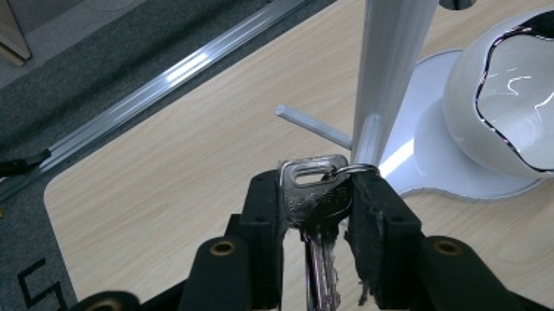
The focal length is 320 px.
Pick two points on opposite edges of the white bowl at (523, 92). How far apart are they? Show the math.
Physical span ≈ 12.1 cm
Edges: (523, 16), (523, 176)
Apparent span = 176 - 16 = 160 px
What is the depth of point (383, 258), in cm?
7.5
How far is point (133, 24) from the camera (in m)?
1.290
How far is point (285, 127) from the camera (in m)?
0.365
